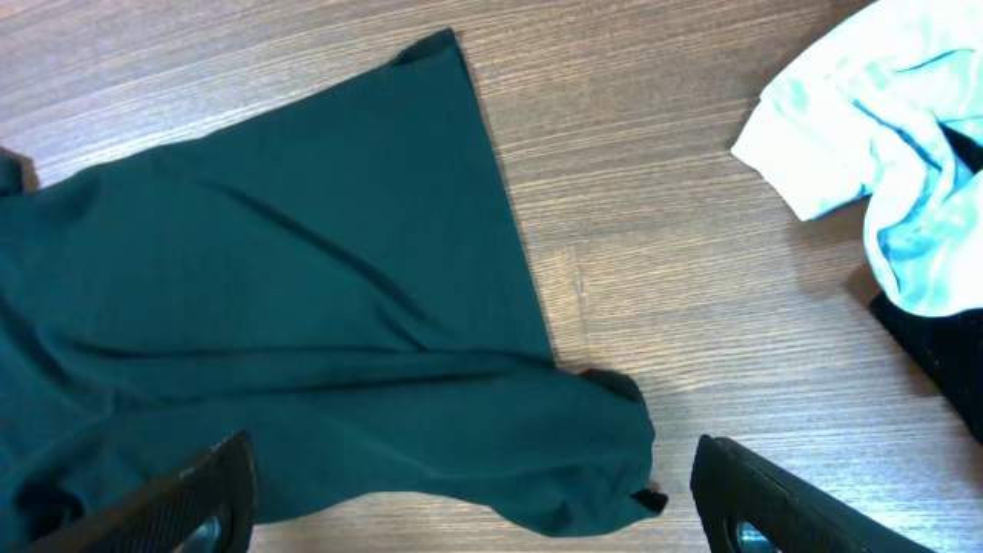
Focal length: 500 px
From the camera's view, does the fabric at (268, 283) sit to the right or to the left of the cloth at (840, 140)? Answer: Left
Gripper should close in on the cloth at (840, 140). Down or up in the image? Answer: Up
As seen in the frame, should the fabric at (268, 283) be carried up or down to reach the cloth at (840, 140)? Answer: Up
